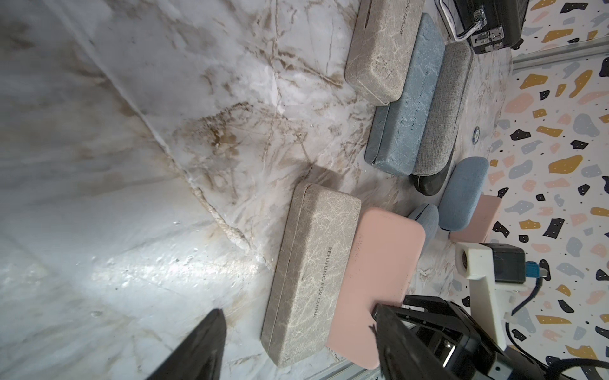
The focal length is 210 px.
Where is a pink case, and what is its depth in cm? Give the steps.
Position in the image: (376, 280)
Edges: (348, 359), (397, 215)
Size in pixels = √((397 - 348)² + (359 - 215)²) = 152 px
Actual size ≈ 15.8 cm
Depth = focal length × actual size / size in pixels = 210 × 15.8 / 152 = 21.8 cm
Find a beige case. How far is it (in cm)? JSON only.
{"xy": [312, 270], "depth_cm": 19.1}
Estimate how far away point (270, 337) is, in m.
0.20
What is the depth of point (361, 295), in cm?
23.5
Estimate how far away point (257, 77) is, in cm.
16.2
